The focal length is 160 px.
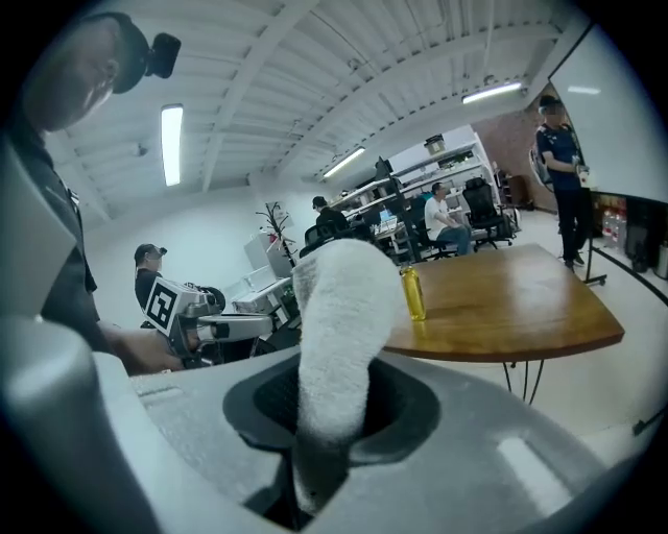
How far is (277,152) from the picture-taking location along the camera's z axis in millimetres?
2460

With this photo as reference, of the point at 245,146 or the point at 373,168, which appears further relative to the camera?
the point at 373,168

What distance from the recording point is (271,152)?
2.400m

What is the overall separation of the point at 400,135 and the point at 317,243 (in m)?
3.627

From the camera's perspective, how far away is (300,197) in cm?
353.0

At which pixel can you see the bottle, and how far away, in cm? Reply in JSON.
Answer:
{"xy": [414, 295], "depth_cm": 38.2}

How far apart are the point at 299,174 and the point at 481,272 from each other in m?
4.252

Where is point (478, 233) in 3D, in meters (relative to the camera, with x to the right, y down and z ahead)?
(2.513, -0.631, 2.200)

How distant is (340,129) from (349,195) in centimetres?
157.8

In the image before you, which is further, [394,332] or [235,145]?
[235,145]

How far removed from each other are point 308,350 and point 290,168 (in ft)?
12.816

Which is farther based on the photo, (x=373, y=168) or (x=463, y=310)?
(x=373, y=168)

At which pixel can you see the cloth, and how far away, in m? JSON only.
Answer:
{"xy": [339, 324], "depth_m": 0.070}

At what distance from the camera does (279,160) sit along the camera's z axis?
273.7 cm

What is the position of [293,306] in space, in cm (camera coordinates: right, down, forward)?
(-62.7, 55.4, 225.1)

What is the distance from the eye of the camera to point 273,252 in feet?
7.779

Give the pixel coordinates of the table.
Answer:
[522, 304]

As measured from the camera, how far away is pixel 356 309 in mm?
70

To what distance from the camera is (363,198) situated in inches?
150.63

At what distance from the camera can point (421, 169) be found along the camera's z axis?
116.15 inches
